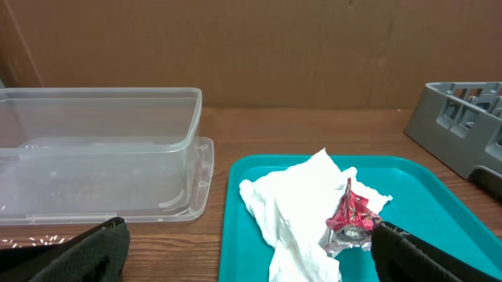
### Side offset from my fingertips to the white napkin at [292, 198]?
(A) right by 0.049 metres (B) left by 0.049 metres
A

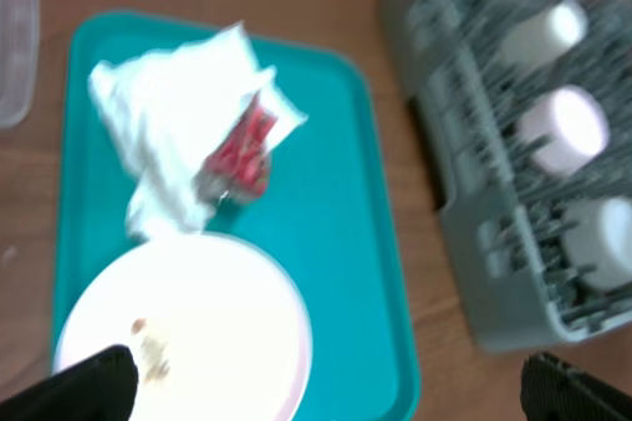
### Side offset from my fingertips to the pink plate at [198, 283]?
(A) left by 0.111 metres (B) right by 0.111 metres
A

